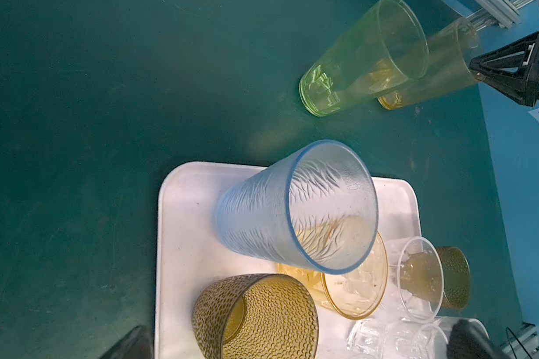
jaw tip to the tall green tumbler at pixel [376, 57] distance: 0.25 m
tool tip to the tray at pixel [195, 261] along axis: 0.14 m
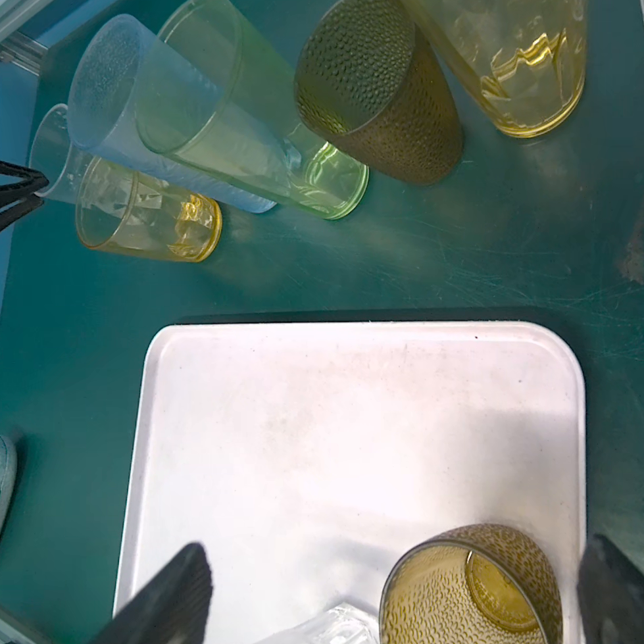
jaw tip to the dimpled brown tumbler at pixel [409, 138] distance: 0.20 m
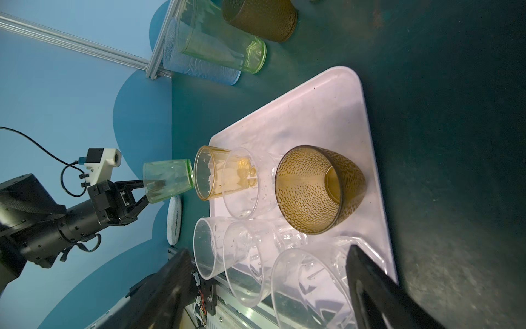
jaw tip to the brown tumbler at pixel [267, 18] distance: 0.27 m
